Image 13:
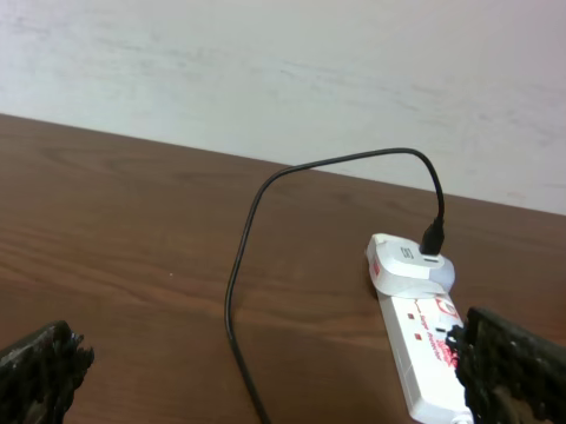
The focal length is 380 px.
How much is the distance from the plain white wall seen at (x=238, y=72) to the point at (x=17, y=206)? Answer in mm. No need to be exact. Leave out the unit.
345
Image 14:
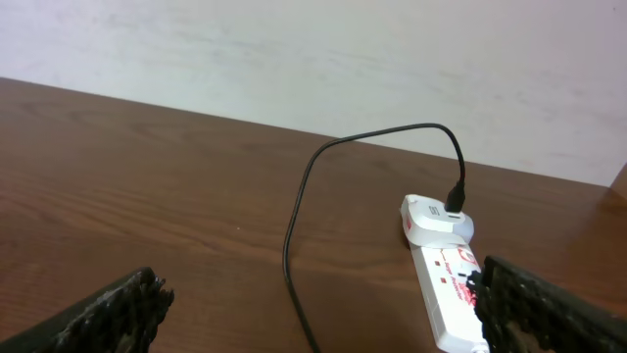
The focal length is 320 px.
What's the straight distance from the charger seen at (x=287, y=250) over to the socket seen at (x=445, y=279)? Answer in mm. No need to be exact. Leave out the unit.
161
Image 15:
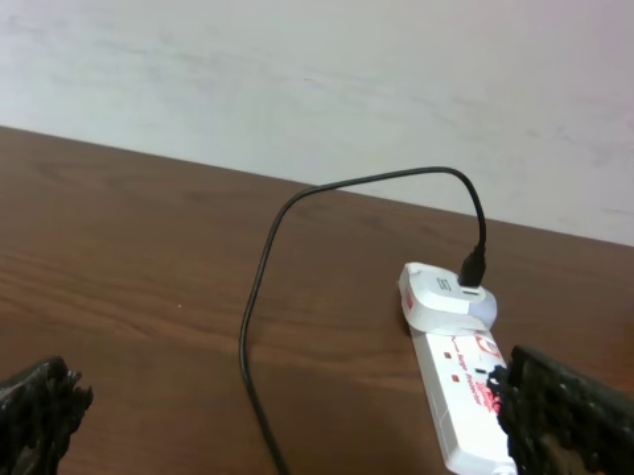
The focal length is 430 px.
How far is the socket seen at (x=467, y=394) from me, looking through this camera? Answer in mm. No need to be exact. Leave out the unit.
307
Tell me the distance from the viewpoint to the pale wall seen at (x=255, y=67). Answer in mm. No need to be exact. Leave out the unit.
554
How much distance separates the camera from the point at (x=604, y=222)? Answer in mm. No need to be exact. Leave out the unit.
658
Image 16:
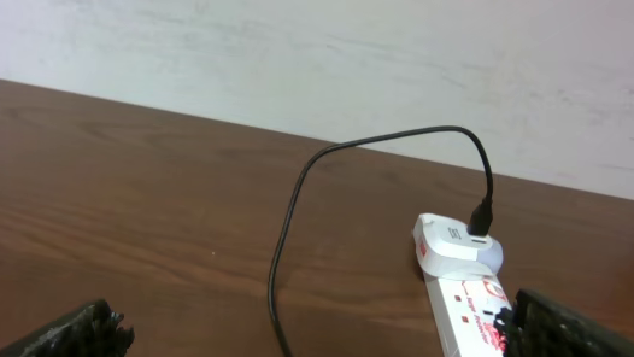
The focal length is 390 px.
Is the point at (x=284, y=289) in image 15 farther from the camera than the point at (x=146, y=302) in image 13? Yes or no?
Yes
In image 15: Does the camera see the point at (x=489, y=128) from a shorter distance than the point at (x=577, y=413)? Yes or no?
No
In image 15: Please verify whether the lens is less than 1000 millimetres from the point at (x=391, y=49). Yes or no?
Yes
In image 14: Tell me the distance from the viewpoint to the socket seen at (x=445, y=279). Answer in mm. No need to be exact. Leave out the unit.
309
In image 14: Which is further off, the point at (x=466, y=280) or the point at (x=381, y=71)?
point at (x=381, y=71)
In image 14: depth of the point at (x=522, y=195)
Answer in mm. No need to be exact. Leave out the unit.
546
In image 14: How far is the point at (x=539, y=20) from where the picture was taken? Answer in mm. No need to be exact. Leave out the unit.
503
